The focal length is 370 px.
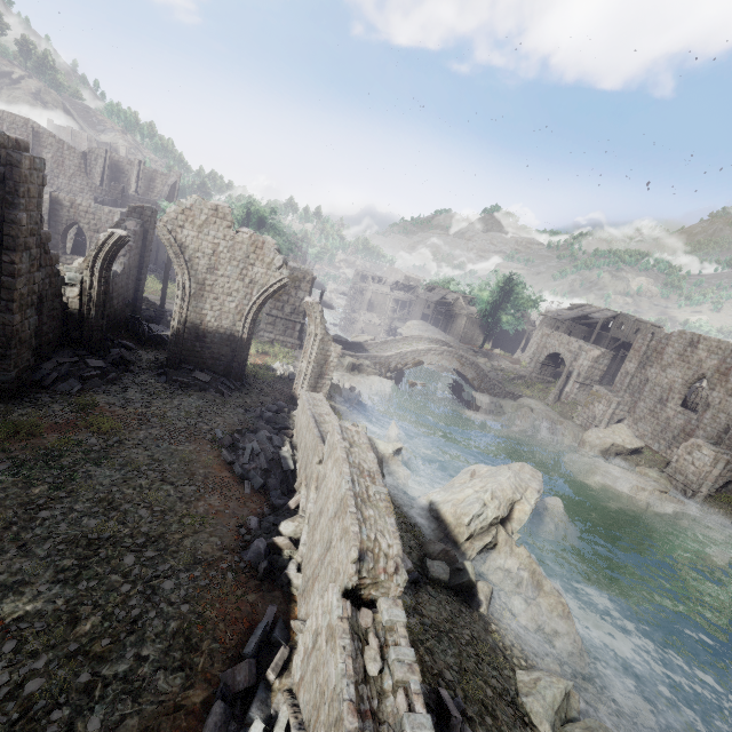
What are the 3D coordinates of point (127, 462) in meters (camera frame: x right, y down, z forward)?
(-6.37, 2.58, 9.77)

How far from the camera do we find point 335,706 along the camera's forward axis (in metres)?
3.53

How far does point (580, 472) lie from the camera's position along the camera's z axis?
1023 inches

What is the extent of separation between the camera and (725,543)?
2052cm

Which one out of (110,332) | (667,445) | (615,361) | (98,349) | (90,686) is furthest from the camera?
(615,361)

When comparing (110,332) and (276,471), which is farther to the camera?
(110,332)

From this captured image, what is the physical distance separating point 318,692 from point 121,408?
1156cm

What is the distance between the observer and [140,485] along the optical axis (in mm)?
9062

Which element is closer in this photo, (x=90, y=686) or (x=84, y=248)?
(x=90, y=686)

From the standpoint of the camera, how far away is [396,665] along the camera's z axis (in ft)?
12.9

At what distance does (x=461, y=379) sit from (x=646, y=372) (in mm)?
16544

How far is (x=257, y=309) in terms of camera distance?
55.0 feet

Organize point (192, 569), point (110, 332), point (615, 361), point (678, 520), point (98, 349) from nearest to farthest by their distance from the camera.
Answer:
1. point (192, 569)
2. point (98, 349)
3. point (110, 332)
4. point (678, 520)
5. point (615, 361)

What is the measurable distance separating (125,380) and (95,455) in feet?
19.0

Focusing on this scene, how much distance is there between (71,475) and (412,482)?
43.8 feet

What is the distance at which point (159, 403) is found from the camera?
13.6 metres

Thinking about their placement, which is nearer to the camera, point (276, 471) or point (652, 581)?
point (276, 471)

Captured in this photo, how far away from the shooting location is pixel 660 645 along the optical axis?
1344 centimetres

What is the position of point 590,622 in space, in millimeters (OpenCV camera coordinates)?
(8184, 9351, 13328)

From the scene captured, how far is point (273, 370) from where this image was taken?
2234 cm

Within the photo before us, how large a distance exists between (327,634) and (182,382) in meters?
13.8

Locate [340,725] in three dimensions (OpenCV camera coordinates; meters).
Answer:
(-0.23, 3.25, 3.30)

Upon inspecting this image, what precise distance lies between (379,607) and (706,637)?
59.6 ft
